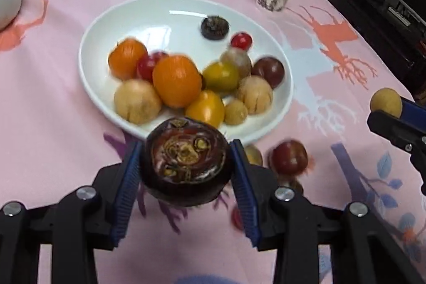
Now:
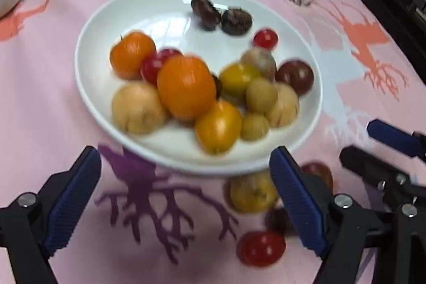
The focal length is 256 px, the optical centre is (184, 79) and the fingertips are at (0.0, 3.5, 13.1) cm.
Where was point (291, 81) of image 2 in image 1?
[265, 75]
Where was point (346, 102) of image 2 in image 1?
[316, 92]
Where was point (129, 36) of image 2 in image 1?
[124, 42]
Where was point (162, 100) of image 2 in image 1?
[157, 92]
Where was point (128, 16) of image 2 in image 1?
[121, 26]
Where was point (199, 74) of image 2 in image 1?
[188, 69]
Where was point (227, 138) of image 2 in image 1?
[213, 122]
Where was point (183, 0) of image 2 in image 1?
[168, 10]
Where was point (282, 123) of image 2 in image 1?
[259, 110]
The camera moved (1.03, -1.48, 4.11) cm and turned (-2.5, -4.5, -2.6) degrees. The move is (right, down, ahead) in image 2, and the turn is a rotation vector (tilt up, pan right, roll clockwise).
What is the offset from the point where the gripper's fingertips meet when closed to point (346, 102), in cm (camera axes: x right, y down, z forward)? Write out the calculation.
In image 1: (316, 92)
Lens distortion: too large to triangulate
Depth: about 27.1 cm
Right of the camera: about 20.1 cm
Down from the camera: about 2.8 cm
Offset = (right, down, depth) - fingertips = (20.1, 2.8, 27.1) - (0.0, 3.5, 13.1) = (20.1, -0.7, 14.0) cm
Would the fingertips close on that exact spot? no
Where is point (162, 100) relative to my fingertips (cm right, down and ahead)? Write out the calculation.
In image 1: (157, 92)
Lens distortion: small
Corrected for the turn = (157, 92) rotated by (2.5, 4.5, 2.6) degrees = (177, 80)
Parallax in y = 80 - 100 = -20 px
Pixels from centre = 80 - 79 = 1 px
Depth = (focal length * move down - pixels from centre * move ahead) / parallax = (256 * (-1.48) - 1 * 4.11) / (-20) = (-378.88 - 4.11) / (-20) = -382.99 / (-20) = 19.1 cm
Right of the camera = (x - centre x) * depth / focal length = (162 - 184) * 19.1 / 256 = -1.6 cm
Down from the camera = (y - centre y) * depth / focal length = (100 - 79) * 19.1 / 256 = 1.6 cm
Offset = (right, down, depth) - fingertips = (-1.6, 1.6, 19.1) - (0.0, 3.5, 13.1) = (-1.6, -1.9, 6.0) cm
Would the fingertips close on that exact spot? no
